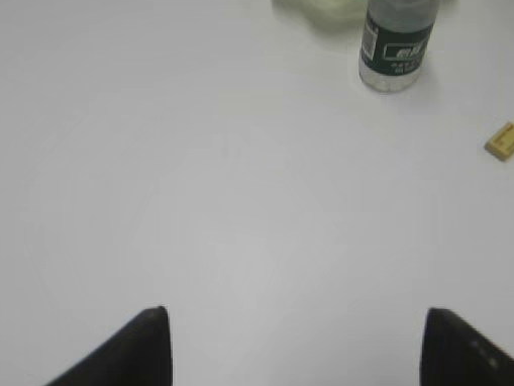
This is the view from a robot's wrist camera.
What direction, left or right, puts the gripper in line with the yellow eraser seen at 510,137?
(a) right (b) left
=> a
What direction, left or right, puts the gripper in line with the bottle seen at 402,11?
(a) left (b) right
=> b
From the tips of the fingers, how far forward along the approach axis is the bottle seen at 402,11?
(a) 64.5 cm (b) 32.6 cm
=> b
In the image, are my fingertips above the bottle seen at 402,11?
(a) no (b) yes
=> a
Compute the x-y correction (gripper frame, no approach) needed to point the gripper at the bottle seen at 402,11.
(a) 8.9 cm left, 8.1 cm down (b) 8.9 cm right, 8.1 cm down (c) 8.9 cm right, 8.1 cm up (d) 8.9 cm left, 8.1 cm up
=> c
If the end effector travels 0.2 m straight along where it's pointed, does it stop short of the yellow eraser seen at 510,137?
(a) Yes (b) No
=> a
